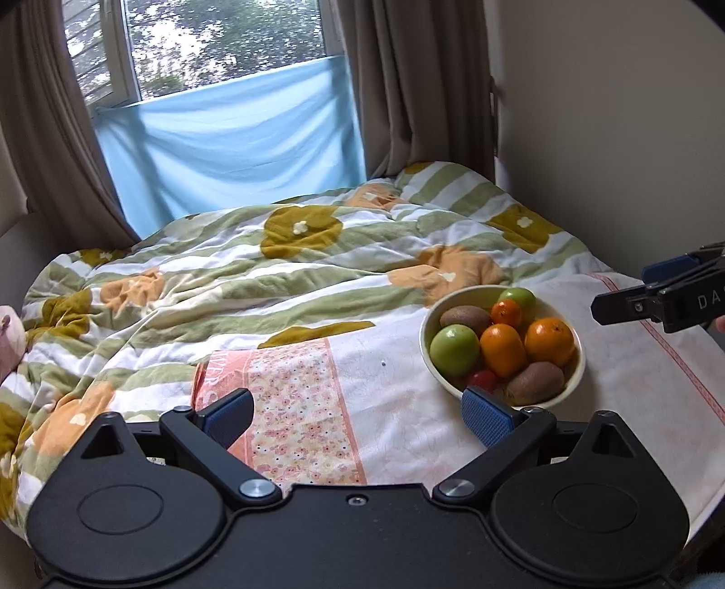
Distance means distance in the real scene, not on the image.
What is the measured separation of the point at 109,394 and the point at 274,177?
117.3cm

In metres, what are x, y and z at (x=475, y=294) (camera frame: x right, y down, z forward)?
(0.160, -0.028, 0.438)

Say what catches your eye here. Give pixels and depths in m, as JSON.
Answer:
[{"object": "wall", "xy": [611, 135], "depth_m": 0.726}, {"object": "bowl", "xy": [471, 297], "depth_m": 0.437}]

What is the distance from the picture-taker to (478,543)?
4.6 centimetres

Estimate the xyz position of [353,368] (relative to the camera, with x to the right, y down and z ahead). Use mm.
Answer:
(-4, 65, 406)

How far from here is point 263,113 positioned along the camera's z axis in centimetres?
126.1

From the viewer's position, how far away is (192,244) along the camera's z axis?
1.117 m

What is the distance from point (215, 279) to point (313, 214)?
0.361m

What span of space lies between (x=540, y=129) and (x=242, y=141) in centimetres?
126.4

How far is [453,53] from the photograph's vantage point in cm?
106.2

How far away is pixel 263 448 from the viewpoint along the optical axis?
332mm

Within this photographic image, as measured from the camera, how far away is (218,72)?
110.5cm

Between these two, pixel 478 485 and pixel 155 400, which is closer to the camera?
pixel 478 485

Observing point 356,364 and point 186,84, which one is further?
point 186,84

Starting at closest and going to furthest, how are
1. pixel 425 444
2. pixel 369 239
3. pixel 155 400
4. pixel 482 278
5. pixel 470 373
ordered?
pixel 425 444 < pixel 470 373 < pixel 155 400 < pixel 482 278 < pixel 369 239

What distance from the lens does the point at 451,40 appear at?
101.9cm

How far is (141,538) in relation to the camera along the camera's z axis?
0.130 feet

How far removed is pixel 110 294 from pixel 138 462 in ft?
3.596
